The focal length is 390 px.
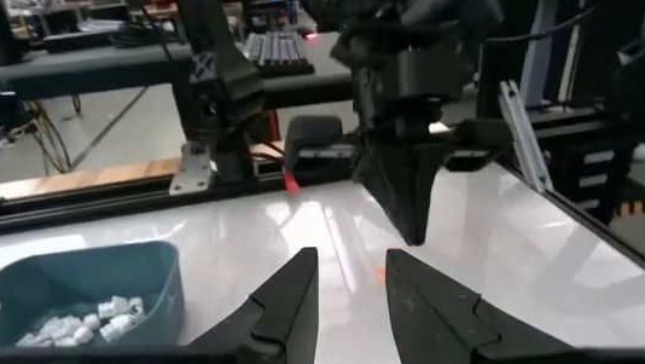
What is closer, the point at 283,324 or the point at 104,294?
the point at 283,324

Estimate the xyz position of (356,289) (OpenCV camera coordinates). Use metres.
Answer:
(0.030, 0.095, 0.342)

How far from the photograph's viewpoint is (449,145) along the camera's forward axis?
1.013 ft

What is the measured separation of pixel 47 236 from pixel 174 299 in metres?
0.27

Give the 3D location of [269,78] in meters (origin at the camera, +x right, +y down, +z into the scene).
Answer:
(-0.105, -0.206, 0.785)

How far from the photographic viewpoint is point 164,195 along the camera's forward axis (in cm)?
49.1

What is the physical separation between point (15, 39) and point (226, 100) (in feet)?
1.99

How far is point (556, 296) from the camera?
0.32 m

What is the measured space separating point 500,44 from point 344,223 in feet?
0.96

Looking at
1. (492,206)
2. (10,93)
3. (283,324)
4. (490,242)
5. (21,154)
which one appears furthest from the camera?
(21,154)

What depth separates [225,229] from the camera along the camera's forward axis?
44.3 centimetres

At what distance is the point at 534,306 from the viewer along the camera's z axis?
30.8 cm

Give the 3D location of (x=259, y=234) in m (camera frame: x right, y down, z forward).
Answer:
(-0.070, 0.057, 0.428)

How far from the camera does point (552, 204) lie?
0.43m

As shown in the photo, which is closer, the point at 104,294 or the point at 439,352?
the point at 439,352

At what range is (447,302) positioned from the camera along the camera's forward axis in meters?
0.07

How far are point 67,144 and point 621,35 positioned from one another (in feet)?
12.41

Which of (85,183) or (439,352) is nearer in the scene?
(439,352)

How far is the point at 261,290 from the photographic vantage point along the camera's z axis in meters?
0.08

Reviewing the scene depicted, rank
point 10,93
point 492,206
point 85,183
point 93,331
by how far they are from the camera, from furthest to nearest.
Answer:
point 10,93
point 85,183
point 492,206
point 93,331

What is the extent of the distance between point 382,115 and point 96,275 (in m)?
0.28

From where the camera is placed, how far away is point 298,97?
781 mm

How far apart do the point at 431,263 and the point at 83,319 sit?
1.009 ft
